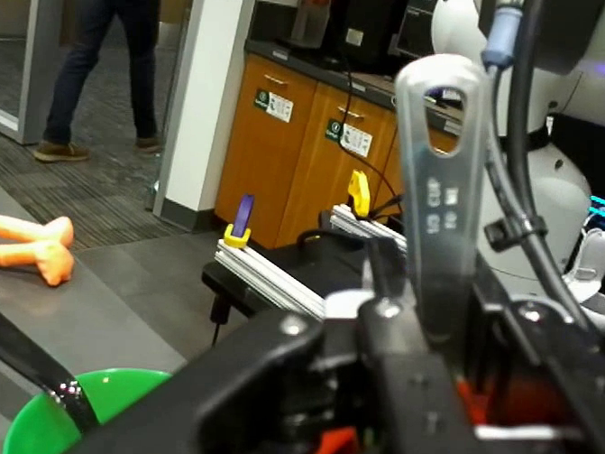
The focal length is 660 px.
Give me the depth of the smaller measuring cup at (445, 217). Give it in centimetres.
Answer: 13.6 cm.
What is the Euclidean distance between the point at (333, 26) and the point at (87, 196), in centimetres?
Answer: 166.8 cm.
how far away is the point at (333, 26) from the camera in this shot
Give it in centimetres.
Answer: 343.5 cm.
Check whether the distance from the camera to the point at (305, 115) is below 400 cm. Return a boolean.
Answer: True
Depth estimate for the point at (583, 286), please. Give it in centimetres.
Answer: 92.0 cm.
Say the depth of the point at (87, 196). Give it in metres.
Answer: 3.765 m.
